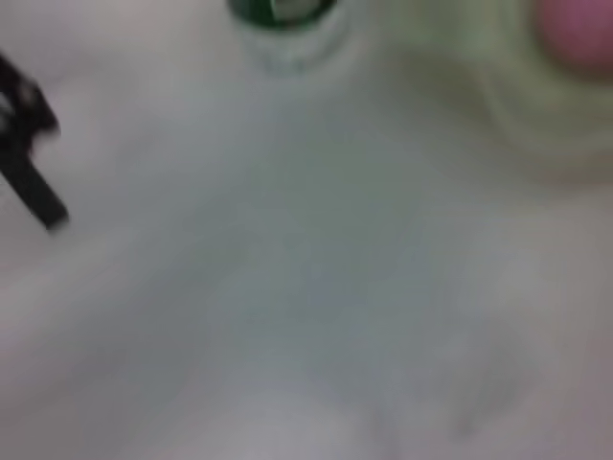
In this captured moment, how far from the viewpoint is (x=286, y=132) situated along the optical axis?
0.28m

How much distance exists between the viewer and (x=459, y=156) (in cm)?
27.1

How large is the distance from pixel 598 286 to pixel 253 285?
148mm

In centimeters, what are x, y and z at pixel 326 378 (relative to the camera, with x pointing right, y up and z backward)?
(0.6, -6.2, -24.6)

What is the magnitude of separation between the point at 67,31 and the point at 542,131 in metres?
0.25

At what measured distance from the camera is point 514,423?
0.23m

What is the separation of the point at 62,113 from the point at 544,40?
23.7 centimetres

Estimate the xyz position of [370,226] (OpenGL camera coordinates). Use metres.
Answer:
(0.026, 0.002, -0.265)

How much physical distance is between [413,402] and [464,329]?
0.04m

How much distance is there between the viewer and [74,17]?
31.9 centimetres

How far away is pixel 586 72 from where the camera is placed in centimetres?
25.6

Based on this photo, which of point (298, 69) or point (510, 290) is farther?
point (298, 69)

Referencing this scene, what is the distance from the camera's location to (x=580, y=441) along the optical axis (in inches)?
8.99

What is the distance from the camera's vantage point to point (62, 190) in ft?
0.94

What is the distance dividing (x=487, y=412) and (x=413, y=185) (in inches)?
4.05

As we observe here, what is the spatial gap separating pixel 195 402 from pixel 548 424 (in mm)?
144

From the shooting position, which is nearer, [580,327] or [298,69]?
[580,327]

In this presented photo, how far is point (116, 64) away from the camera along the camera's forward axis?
307 mm

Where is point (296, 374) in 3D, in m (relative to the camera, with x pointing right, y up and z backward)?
(-0.007, -0.061, -0.248)

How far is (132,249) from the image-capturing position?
27.4 centimetres

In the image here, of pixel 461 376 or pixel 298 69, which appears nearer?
pixel 461 376
